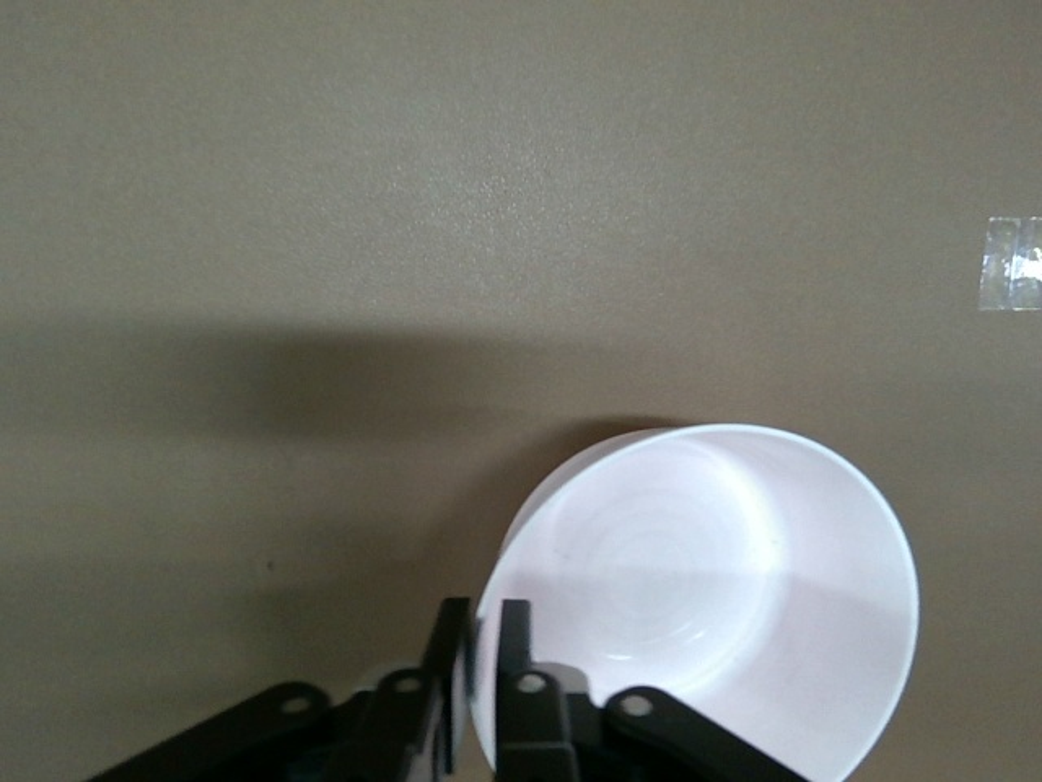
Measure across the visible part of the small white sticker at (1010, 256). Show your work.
True span ≈ 2.9 cm
Opposite edges: (1010, 219), (1010, 310)
Span in pixels = 310 − 219 = 91 px
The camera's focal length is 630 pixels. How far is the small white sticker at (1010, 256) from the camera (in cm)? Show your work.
Depth = focal length × true span ÷ span in pixels = 630 × 2.9 ÷ 91 = 20.1 cm
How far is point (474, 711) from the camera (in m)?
0.146
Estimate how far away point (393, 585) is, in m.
0.191
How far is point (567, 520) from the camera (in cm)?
19.4
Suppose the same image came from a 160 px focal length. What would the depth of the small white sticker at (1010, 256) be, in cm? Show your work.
Depth = focal length × true span ÷ span in pixels = 160 × 2.9 ÷ 91 = 5.1 cm
